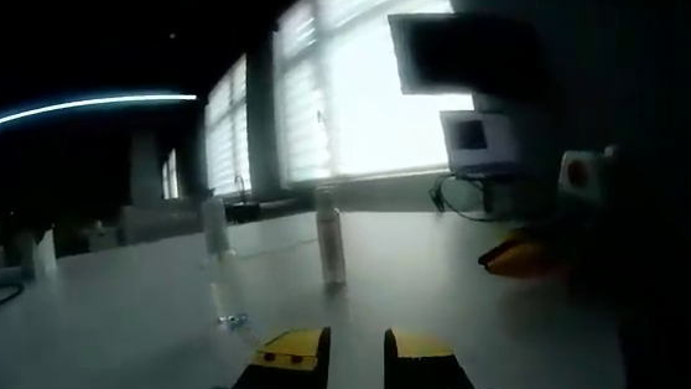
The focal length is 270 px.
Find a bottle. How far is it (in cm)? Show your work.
Pixel: (331, 242)
Edge pixels: (324, 184), (335, 287)
Size in the image = √((335 − 324)² + (287 − 184)²) = 104 px
Actual size ≈ 12.8 cm
Distance = focal length × actual size / size in the image = 270 × 12.8 / 104 = 33.2 cm
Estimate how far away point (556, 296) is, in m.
0.200
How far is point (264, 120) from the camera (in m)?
2.426
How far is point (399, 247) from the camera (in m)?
0.541
